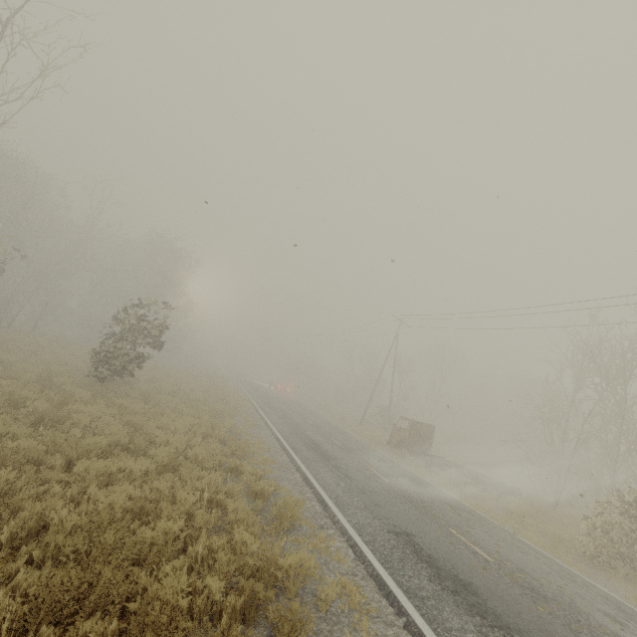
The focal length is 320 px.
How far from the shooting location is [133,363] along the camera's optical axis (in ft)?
50.6

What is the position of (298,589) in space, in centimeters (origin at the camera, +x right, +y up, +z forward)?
(-34, -449, 527)

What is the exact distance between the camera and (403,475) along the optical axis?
14.8 meters

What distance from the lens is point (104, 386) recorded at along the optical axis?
15453 millimetres

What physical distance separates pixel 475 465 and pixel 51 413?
91.0 feet

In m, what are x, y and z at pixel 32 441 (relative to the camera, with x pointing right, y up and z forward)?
(-6.38, -2.74, 7.10)

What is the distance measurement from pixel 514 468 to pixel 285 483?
3204cm

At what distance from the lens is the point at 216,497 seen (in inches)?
280

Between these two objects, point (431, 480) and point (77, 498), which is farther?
point (431, 480)

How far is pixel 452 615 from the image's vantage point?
544 cm

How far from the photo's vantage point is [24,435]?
730 centimetres

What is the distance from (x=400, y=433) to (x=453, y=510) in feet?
34.0

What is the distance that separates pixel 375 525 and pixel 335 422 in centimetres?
2177

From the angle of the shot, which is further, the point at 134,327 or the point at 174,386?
the point at 174,386

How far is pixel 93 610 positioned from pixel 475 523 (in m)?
11.2

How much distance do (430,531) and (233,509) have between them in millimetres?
5638

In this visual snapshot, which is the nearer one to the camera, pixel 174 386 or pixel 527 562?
pixel 527 562

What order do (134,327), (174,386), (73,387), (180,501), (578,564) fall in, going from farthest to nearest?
1. (174,386)
2. (134,327)
3. (73,387)
4. (578,564)
5. (180,501)

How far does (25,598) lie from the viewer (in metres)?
3.79

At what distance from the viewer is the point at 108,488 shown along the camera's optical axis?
6504 mm

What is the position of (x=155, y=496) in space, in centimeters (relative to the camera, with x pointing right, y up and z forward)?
(-333, -363, 651)

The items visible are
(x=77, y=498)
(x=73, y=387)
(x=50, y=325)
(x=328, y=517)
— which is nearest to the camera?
(x=77, y=498)
